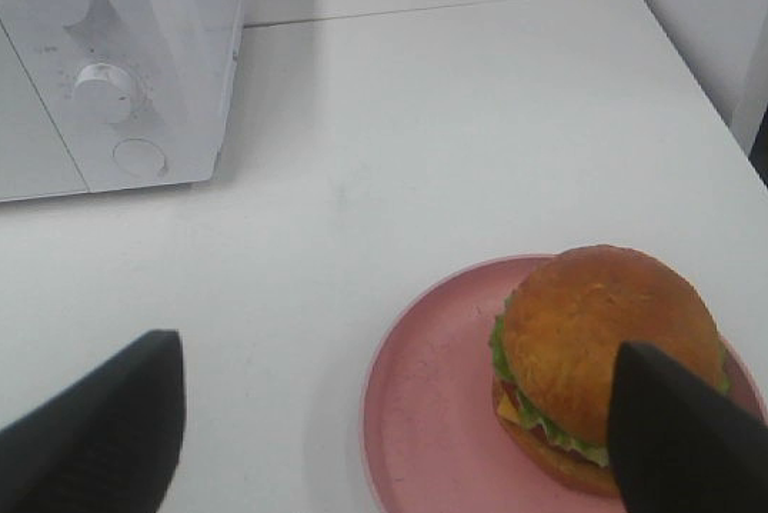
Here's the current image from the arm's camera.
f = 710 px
Query: Euclidean distance, fingertips → the pink plate seen at (x=427, y=433)? Measure in m.
Result: about 0.293 meters
Query: Euclidean distance, fingertips → the burger seen at (x=590, y=346)? Measure in m.
Result: about 0.216 meters
